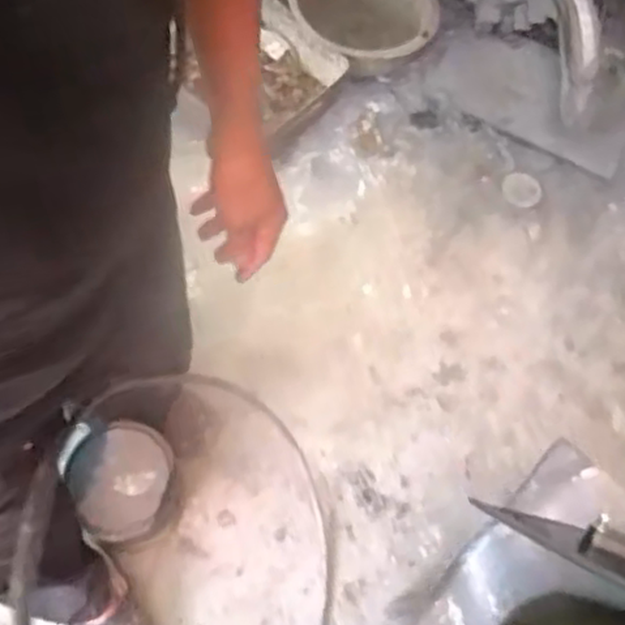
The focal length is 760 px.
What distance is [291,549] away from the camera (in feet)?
4.192

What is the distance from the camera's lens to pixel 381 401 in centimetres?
137.1

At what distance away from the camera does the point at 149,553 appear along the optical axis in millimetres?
1253

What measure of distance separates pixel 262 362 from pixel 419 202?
1.468ft

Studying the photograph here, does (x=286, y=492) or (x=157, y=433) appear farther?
(x=286, y=492)

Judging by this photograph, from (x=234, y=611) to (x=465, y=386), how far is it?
20.88 inches

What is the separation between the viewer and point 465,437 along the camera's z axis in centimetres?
135.9

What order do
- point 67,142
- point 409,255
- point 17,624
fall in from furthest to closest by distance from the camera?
1. point 409,255
2. point 17,624
3. point 67,142

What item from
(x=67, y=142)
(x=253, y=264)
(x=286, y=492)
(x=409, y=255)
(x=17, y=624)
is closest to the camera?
(x=67, y=142)

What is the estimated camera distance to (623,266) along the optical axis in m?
1.476

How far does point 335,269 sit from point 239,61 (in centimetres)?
89.3

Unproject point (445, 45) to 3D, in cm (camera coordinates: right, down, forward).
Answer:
(28.5, -58.0, 158.9)

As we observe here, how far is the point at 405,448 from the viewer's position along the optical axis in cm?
134.7

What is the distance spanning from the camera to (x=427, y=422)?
1.360 metres

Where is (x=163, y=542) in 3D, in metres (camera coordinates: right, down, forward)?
(-0.241, 0.358, 1.259)

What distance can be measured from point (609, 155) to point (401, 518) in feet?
2.684

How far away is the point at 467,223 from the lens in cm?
150.3

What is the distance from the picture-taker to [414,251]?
147.1 centimetres

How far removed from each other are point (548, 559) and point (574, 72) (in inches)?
39.78

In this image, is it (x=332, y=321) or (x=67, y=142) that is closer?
(x=67, y=142)

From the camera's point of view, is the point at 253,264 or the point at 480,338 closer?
the point at 253,264

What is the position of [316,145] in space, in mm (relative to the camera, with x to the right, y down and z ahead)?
(6, -340, 1497)

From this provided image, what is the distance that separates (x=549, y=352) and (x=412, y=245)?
1.030 ft
